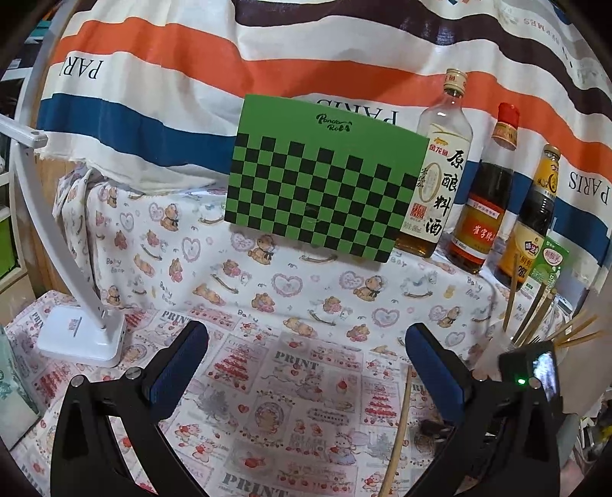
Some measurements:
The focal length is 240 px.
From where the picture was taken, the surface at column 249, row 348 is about 26.6cm away.
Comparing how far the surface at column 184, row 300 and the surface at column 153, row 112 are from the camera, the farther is the surface at column 184, row 300.
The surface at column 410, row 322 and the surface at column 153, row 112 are 44.0cm apart.
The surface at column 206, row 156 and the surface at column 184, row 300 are 20.1cm apart.
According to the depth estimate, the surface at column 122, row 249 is 30.1cm from the camera.
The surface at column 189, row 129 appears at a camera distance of 23.7cm.
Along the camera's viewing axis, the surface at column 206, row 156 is 27.3cm out.
